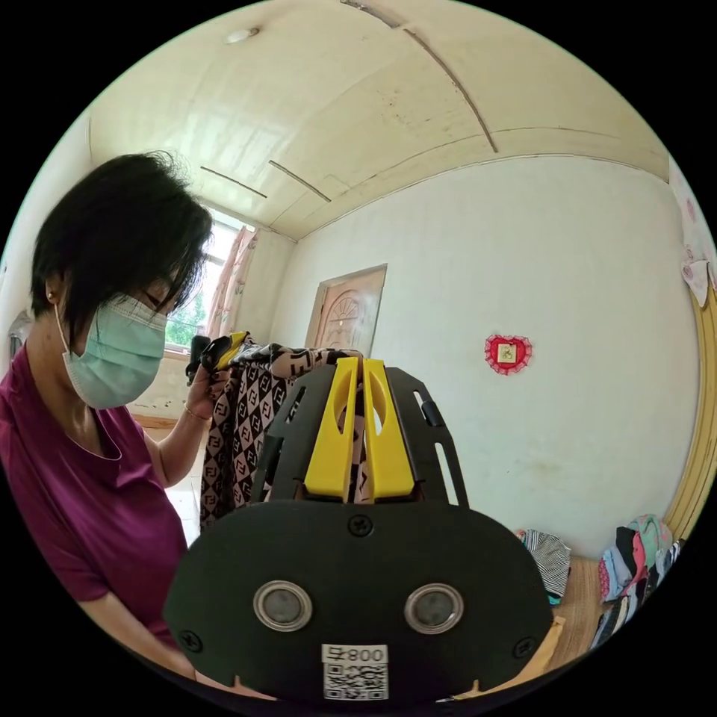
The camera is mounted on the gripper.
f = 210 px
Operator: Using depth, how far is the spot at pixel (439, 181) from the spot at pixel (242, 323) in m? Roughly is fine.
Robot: 3.4 metres
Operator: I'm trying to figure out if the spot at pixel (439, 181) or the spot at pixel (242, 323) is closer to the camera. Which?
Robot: The spot at pixel (439, 181)
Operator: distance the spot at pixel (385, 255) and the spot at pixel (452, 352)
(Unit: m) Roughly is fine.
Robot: 1.2 metres
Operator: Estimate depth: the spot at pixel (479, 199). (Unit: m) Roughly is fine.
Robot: 1.2 metres
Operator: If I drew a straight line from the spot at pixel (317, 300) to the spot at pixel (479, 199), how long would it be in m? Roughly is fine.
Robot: 2.2 metres
